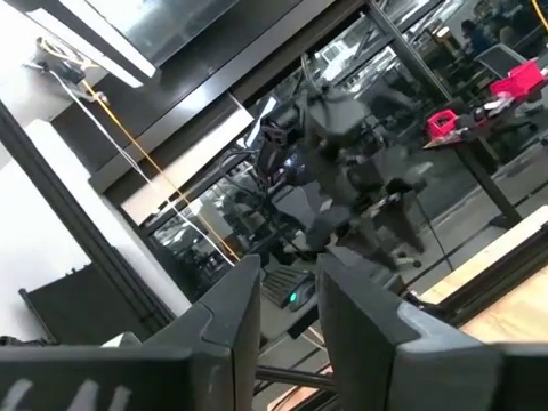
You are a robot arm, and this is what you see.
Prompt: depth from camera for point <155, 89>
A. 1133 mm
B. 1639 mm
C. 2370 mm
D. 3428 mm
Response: D

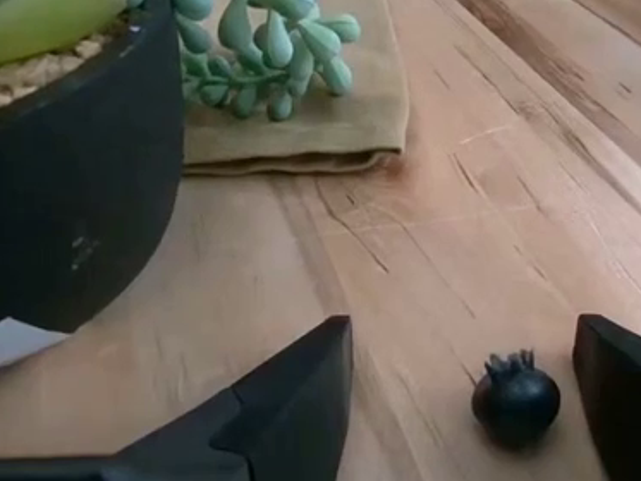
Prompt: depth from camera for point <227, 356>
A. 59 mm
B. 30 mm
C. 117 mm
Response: C

